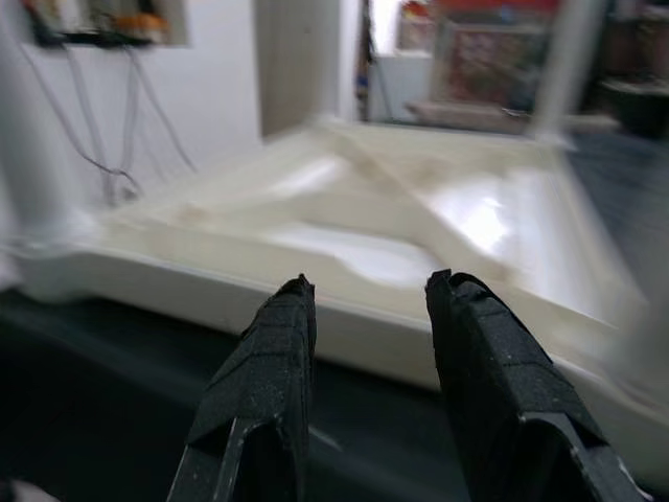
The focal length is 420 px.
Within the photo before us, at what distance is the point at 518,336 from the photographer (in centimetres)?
7.3

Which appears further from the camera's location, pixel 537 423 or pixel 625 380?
pixel 625 380

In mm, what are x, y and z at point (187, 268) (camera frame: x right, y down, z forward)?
(-74, 11, 211)

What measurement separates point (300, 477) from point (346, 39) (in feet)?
1.922

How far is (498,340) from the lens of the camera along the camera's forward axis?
7.1cm

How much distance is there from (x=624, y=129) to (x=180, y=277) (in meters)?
0.987

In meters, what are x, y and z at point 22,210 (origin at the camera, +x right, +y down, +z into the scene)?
(-0.179, -0.020, 0.238)

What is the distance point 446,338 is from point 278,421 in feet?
0.136

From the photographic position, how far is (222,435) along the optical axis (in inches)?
2.40

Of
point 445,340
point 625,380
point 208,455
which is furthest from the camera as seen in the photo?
point 625,380

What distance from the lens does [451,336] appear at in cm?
8.5

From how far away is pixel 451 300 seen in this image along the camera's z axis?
3.42 inches

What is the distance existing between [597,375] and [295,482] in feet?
0.423

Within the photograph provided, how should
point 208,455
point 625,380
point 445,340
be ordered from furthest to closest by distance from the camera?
point 625,380 → point 445,340 → point 208,455

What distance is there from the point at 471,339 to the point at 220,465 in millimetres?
46

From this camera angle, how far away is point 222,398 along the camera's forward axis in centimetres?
6.6

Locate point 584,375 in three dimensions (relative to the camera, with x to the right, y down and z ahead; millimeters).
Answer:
(87, 45, 146)

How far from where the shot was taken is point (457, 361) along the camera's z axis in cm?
8.1

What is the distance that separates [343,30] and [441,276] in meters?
0.524

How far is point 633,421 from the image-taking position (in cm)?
13.9

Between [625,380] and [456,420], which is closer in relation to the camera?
[456,420]

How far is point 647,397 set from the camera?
138mm
